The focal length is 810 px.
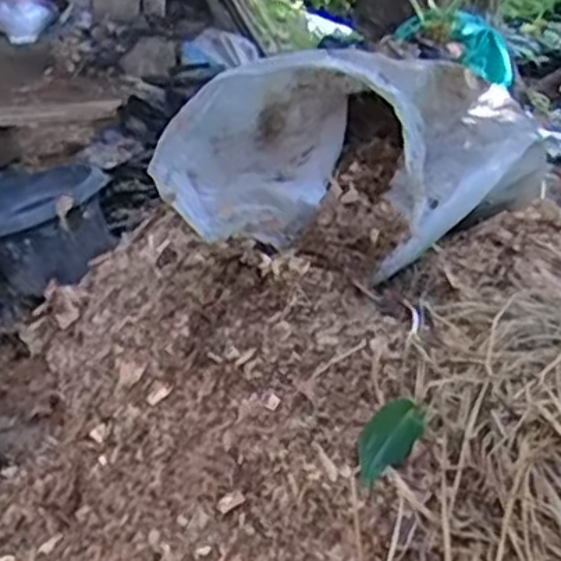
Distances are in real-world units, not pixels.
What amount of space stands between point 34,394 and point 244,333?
1.367 feet

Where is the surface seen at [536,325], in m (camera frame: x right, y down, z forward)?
(0.273, 0.047, 0.857)

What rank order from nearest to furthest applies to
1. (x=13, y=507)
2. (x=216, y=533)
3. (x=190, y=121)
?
(x=216, y=533) → (x=13, y=507) → (x=190, y=121)

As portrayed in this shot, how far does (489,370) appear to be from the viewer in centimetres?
77.7

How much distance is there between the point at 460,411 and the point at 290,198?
0.449 metres

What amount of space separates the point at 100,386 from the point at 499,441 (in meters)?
0.560

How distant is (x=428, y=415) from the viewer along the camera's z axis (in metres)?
0.752

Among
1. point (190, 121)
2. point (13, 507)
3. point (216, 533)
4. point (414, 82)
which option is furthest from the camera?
point (414, 82)

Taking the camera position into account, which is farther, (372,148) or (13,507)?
(372,148)

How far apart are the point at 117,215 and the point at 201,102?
62.2cm

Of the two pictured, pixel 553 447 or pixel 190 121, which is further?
pixel 190 121

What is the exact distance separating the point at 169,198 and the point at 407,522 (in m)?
0.574

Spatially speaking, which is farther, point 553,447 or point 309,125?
point 309,125

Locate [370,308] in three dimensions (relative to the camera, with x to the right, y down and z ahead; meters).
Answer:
(0.098, 0.030, 0.881)

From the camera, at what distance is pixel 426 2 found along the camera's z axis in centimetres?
231.1

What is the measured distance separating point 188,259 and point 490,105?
0.623 m

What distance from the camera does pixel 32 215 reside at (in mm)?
1291

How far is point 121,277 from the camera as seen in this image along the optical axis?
1.233 metres

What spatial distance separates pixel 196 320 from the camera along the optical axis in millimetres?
946

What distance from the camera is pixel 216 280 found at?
97.7cm

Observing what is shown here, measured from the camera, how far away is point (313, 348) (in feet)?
2.588

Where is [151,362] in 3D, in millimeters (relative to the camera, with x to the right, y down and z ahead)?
(-159, 101, 1015)

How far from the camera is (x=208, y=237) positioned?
41.28 inches
